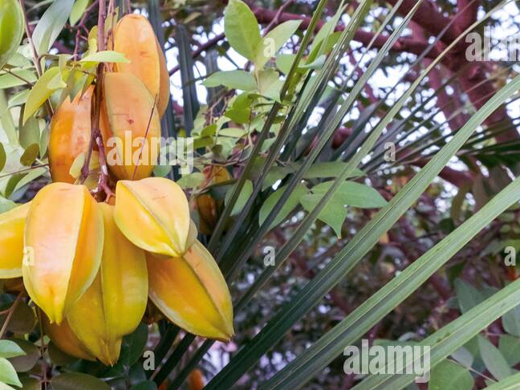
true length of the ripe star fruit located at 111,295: 4.2 in
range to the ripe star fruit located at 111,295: 24.6 in
